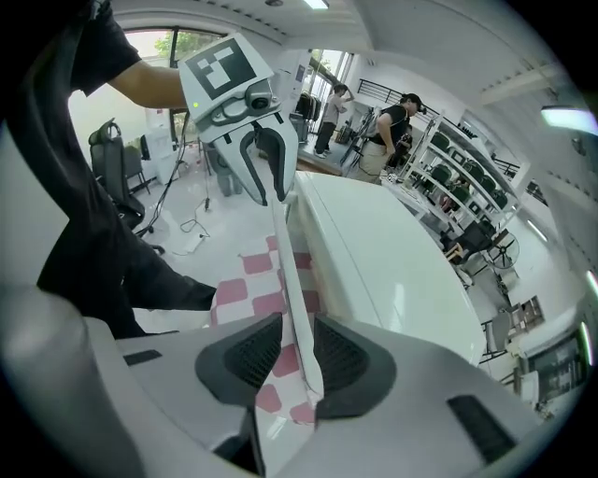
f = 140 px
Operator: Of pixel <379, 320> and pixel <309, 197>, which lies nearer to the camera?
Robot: pixel <379, 320>
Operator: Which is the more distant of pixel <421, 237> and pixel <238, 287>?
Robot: pixel <238, 287>
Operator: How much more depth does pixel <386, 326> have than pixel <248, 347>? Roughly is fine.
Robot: 2 inches
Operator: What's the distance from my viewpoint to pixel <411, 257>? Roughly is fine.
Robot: 6 inches
